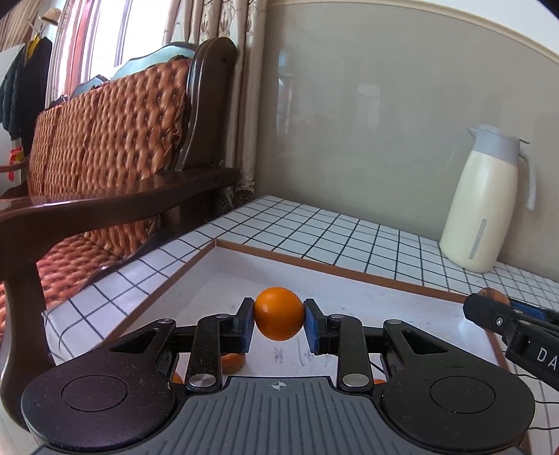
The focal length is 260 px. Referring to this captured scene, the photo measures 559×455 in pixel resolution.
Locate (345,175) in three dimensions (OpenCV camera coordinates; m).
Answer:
(0.157, -0.156, 0.593)

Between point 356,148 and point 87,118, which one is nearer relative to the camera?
point 356,148

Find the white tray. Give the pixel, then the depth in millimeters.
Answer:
[224, 280], 306 millimeters

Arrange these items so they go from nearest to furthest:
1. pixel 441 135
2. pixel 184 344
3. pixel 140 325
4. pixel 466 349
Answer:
1. pixel 184 344
2. pixel 140 325
3. pixel 466 349
4. pixel 441 135

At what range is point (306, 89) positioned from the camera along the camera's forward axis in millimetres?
556

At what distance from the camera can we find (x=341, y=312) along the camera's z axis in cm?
28.2

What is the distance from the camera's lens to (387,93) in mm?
480

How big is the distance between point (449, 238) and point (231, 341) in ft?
1.58

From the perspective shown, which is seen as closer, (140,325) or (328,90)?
(140,325)

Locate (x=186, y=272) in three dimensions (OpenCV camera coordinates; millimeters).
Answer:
(-96, 31, 259)

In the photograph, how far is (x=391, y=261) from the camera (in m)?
0.41

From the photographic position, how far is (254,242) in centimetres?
42.2

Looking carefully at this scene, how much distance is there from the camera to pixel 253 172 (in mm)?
673

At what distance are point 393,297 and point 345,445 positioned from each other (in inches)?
10.18

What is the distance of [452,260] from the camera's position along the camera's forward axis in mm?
422

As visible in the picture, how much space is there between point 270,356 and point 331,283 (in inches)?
4.35

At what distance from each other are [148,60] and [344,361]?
869 millimetres

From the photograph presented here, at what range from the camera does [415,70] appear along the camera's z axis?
429mm
